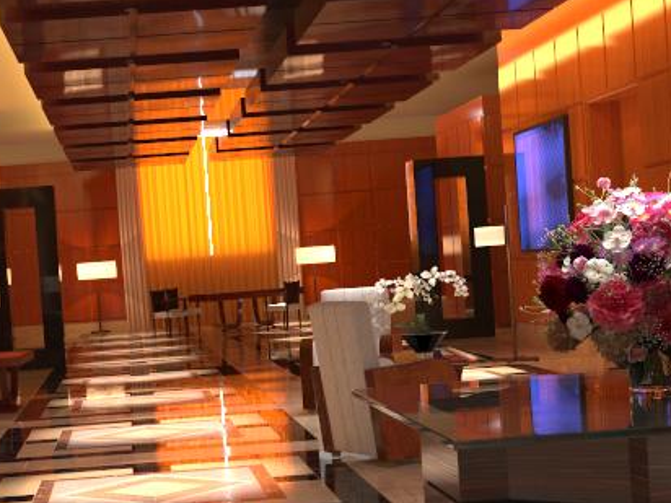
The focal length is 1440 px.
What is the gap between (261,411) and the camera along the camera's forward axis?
39.2ft

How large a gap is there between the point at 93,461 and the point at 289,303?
1651 centimetres

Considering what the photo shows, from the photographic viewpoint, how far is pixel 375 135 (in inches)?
1254

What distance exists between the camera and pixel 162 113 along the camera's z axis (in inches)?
741

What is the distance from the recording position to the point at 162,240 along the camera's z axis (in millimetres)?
31055

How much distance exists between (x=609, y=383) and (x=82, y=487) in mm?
4190

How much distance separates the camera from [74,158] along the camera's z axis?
2479 centimetres

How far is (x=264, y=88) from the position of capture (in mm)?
17495

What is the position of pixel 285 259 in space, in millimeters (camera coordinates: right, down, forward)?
(-1086, 180, 31340)

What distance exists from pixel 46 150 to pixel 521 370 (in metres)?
18.6

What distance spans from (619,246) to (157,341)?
21431 millimetres

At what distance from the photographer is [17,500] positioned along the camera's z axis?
25.6ft

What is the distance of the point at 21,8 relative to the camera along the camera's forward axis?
11.4 metres

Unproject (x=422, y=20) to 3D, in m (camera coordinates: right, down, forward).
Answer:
(0.76, -2.05, 13.16)

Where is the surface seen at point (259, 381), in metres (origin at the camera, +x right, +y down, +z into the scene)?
(-0.79, 1.35, 14.96)

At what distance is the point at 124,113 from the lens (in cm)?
1845

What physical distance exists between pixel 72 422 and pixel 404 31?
4836 mm
